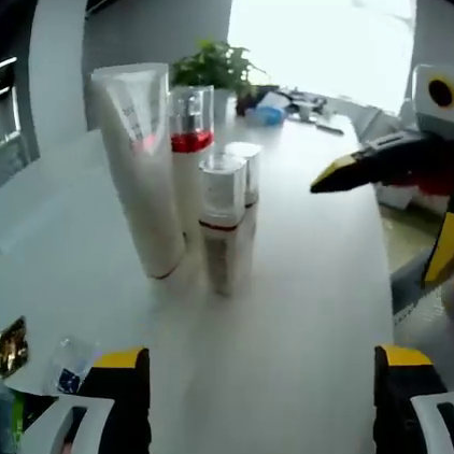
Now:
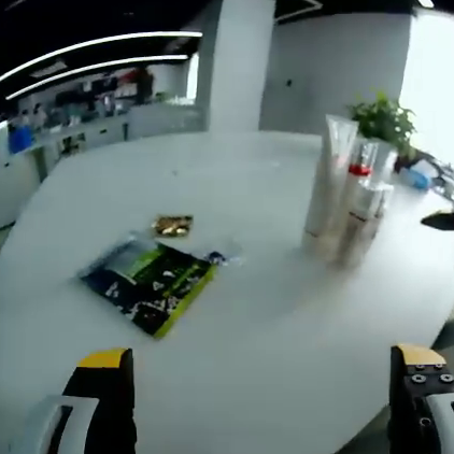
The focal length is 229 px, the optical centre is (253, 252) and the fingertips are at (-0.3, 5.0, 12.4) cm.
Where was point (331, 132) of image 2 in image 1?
[114, 101]
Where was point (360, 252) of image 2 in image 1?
[244, 266]
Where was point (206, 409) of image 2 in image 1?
out of view
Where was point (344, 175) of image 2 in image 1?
[167, 162]
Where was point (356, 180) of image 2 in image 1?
[193, 162]
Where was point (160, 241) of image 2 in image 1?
[8, 384]
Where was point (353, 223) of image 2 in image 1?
[215, 236]
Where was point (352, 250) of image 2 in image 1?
[232, 274]
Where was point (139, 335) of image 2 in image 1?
out of view
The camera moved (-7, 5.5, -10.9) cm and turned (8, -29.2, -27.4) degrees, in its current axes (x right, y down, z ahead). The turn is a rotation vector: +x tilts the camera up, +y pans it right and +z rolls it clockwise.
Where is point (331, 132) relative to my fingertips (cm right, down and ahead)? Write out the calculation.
Same point in image 1: (114, 101)
Lens distortion: too large to triangulate
Estimated depth ≈ 21.3 cm
Right of the camera ≈ 8.5 cm
Down from the camera ≈ -13.0 cm
From the fingertips = (right, down, depth) - fingertips = (8.5, -13.0, 21.3) - (-0.3, 5.0, 12.4) = (8.8, -18.0, 8.9) cm
Between the fingers? no
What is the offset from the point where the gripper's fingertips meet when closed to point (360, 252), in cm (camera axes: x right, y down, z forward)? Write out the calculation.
Same point in image 1: (244, 266)
Lens distortion: small
Corrected for the turn = (244, 266) rotated by (-8, 29.2, 27.4) degrees = (350, 325)
Shift in y = 325 - 252 = 73 px
Pixels from centre = 325 - 252 = 73 px
Depth = (focal length * move down - pixels from centre * move ahead) / shift = (229 * 5.5 - 73 * (-10.9)) / 73 = (1259.5 - (-795.7)) / 73 = 2055.2 / 73 = 28.2 cm
Right of the camera ≈ 14.4 cm
Down from the camera ≈ -0.1 cm
From the fingertips = (right, down, depth) - fingertips = (14.4, -0.1, 28.2) - (-0.3, 5.0, 12.4) = (14.7, -5.1, 15.8) cm
Between the fingers? no
